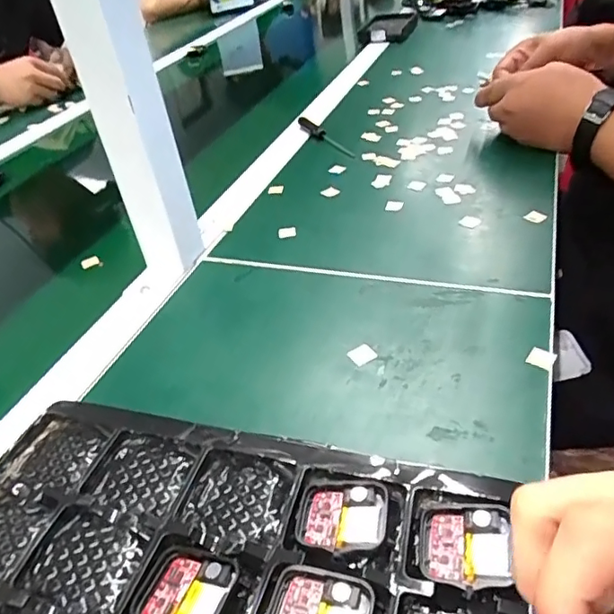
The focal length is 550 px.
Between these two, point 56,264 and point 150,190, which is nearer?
point 150,190

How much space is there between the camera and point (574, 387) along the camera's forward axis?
1.964 feet

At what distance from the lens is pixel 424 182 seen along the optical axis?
57.6cm

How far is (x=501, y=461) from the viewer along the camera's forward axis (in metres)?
0.305

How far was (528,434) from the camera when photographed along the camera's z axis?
1.038 feet

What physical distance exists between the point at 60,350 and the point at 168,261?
0.924m

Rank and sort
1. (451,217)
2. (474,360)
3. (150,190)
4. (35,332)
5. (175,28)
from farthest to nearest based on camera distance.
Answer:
1. (175,28)
2. (35,332)
3. (451,217)
4. (150,190)
5. (474,360)

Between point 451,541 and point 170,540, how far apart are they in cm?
13.1

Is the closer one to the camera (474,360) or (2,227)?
(474,360)

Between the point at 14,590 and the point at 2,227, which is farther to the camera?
the point at 2,227

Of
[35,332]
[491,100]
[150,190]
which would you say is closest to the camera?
[150,190]

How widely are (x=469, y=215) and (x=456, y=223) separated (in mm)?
14

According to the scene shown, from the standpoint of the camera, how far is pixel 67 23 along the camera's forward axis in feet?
1.235

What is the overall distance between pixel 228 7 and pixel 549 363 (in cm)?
150.2

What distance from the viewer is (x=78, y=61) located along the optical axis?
39.6 centimetres

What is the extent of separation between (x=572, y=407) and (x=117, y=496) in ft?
1.617

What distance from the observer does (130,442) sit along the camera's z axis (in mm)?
318

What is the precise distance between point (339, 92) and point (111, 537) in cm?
105.2

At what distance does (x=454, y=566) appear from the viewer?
241mm

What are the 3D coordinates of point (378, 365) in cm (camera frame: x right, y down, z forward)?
(4.8, 4.0, 37.5)

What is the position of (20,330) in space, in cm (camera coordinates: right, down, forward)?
(-63.4, 5.3, 122.5)

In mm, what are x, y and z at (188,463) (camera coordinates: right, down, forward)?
(-65, 86, 304)

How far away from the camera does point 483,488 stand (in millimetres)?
263
